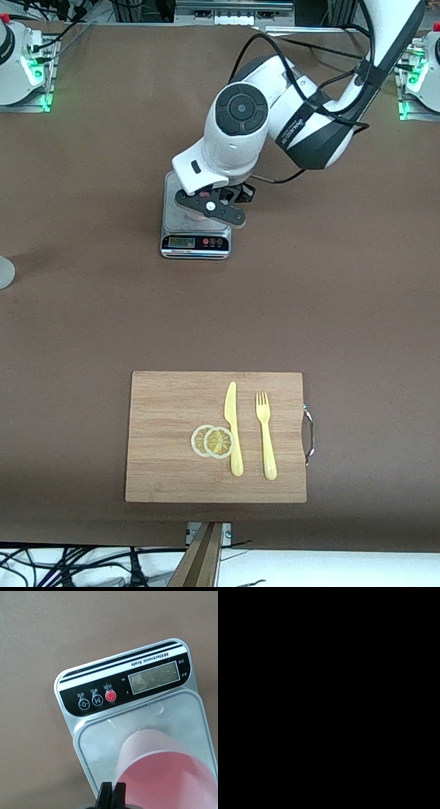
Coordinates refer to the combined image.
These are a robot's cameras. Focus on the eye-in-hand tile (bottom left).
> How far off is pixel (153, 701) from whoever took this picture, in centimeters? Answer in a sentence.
Looking through the camera, pixel (153, 701) is about 22.8 cm away.
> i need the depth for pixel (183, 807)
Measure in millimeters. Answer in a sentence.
Pixel (183, 807) is at a depth of 181 mm.
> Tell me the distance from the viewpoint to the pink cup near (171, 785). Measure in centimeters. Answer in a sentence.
The range from the camera to the pink cup near (171, 785) is 21.3 cm.
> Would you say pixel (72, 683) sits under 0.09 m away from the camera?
no
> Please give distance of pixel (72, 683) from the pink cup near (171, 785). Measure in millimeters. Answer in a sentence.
The distance from pixel (72, 683) to the pink cup near (171, 785) is 142 mm.
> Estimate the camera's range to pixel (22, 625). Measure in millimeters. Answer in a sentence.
The camera is separated from pixel (22, 625) by 235 mm.
